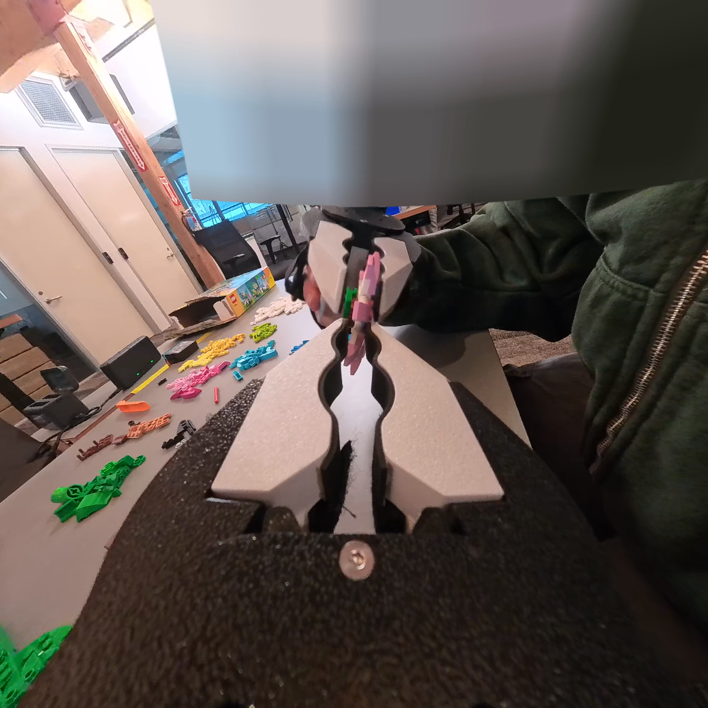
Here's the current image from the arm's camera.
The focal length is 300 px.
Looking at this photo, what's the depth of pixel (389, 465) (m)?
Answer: 0.069 m.
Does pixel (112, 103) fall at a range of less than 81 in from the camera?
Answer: No.
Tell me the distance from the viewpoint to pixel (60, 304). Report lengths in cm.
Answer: 336.8 cm.
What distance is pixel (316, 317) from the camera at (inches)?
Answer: 8.7 in.
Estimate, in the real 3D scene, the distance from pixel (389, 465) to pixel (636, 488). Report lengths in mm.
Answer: 210 mm.
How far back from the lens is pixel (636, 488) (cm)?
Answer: 18.4 cm.
